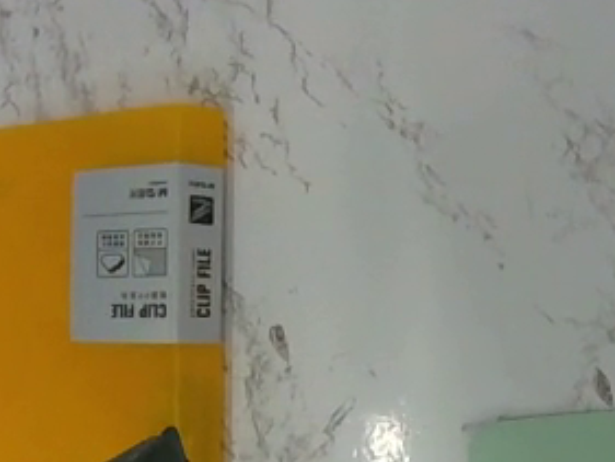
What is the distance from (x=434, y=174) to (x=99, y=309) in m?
0.146

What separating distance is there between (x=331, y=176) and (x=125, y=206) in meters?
0.083

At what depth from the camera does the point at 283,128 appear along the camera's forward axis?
35.4 centimetres

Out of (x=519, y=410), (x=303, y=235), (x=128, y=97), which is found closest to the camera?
(x=519, y=410)

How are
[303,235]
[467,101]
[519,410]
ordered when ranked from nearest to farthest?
[519,410]
[467,101]
[303,235]

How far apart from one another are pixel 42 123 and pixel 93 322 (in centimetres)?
9.2

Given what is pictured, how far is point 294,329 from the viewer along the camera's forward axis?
343mm

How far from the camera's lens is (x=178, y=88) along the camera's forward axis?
0.377 m

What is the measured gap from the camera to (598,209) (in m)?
0.296

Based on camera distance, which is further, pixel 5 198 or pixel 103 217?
pixel 5 198

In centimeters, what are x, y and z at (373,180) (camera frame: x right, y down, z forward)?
(2.6, -1.9, 33.5)

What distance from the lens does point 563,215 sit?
0.301m

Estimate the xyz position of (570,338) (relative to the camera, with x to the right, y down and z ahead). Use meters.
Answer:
(0.094, 0.038, 0.295)

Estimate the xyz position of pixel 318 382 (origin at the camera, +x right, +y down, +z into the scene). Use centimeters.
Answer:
(0.5, 6.0, 33.6)

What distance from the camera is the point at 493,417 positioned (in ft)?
0.998

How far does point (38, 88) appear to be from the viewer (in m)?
0.410

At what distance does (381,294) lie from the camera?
1.078 ft

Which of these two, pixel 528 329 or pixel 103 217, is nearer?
pixel 528 329

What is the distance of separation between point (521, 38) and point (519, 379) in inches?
4.91

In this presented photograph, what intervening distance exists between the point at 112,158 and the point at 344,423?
14.2 centimetres

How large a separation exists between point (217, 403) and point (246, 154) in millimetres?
102

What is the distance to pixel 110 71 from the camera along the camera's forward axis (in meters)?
0.393
